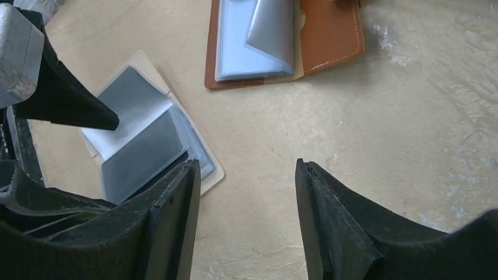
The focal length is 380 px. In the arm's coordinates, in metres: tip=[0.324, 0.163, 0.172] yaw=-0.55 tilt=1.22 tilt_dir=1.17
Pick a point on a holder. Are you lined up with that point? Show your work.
Holder: pixel (148, 134)
Going straight down, the gripper lands at: (326, 223)
Error right in the picture ≈ -0.153 m
Error up in the picture ≈ 0.082 m
Picture right, in the arm's axes = (cos(yaw), sin(yaw)) = (cos(-0.55), sin(-0.55)) = (0.853, -0.523)
Picture up, in the arm's axes = (-sin(yaw), cos(yaw)) = (0.523, 0.853)
Move = error right * picture right + error up * picture up = -0.153 * (0.853, -0.523) + 0.082 * (0.523, 0.853) = (-0.088, 0.150) m
Goal = tip + move = (0.324, 0.163) + (-0.088, 0.150) = (0.236, 0.313) m
Distance to move = sqrt((-0.088)^2 + 0.150^2) = 0.174 m
Lined up (within 0.02 m)? 0.174 >= 0.02, so no
